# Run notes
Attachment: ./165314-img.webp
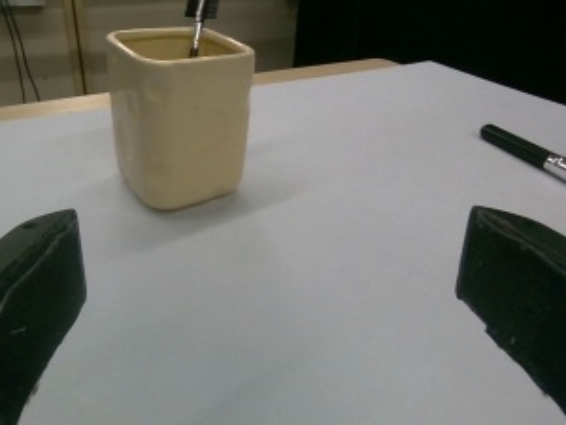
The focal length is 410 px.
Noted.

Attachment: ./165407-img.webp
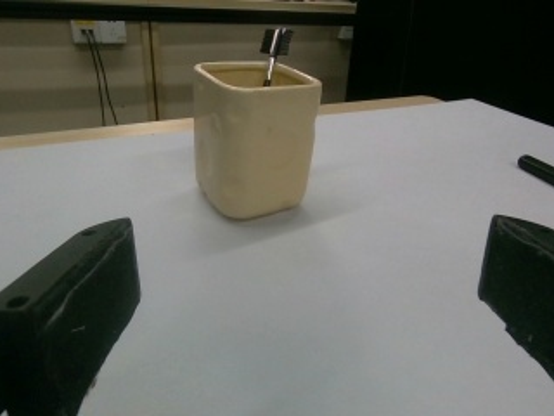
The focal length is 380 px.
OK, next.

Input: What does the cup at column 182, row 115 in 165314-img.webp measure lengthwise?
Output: Approx. 134 millimetres
